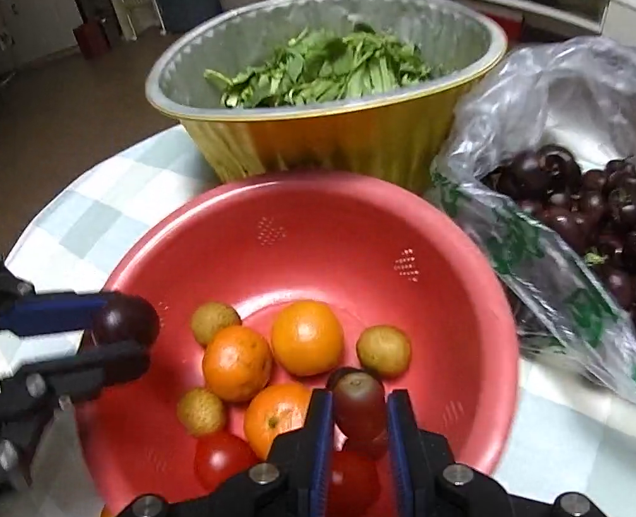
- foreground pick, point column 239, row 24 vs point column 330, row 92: Point column 330, row 92.
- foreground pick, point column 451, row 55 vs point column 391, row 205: Point column 391, row 205.
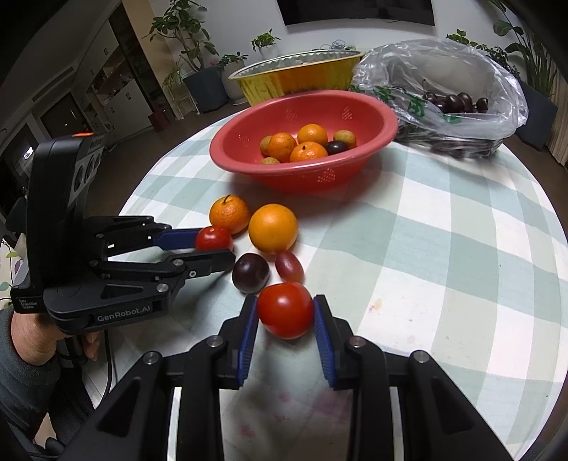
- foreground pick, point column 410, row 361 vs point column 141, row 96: Point column 410, row 361.
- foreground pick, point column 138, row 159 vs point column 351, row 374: Point column 351, row 374.
